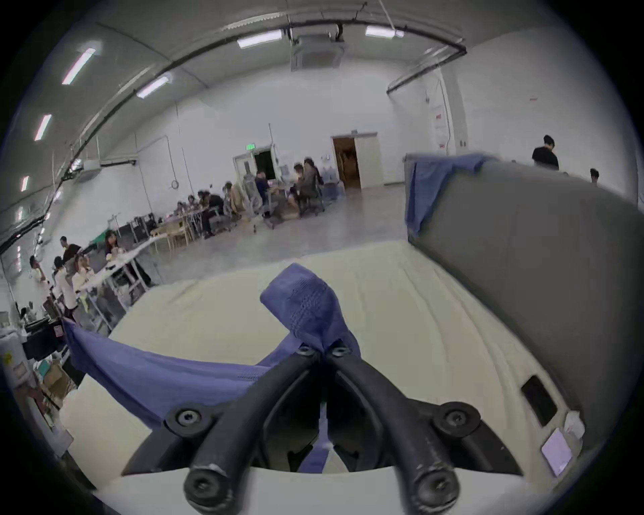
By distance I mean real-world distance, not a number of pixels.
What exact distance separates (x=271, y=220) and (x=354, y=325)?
3716mm

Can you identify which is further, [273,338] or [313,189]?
[313,189]

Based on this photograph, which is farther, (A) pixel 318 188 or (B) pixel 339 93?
(B) pixel 339 93

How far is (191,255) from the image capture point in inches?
131.68

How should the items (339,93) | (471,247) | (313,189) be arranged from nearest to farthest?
(471,247)
(313,189)
(339,93)

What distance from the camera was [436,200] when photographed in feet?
2.340

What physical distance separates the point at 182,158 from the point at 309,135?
192.33 inches

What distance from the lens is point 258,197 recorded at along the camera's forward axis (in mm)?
3450

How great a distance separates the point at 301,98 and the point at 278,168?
2.722m

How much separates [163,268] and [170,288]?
2.984 metres

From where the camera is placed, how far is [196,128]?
193.62 inches

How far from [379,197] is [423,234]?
4.614 meters

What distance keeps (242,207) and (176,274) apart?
317.3 centimetres

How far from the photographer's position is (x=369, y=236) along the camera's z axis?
8.598ft

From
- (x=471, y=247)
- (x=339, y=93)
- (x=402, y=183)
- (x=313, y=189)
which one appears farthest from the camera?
(x=402, y=183)

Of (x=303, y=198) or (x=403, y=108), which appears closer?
(x=303, y=198)

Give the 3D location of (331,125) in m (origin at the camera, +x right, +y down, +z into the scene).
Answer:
(0.320, -4.586, 5.582)

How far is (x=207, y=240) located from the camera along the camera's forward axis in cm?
405.6

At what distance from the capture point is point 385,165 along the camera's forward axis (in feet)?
20.904

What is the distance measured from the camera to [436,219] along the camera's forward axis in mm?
745

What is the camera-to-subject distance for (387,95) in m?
5.103

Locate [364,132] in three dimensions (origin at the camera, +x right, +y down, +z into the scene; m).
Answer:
(1.530, -4.475, 5.778)

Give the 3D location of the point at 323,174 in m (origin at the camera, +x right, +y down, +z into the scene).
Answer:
(0.040, -2.786, 6.034)
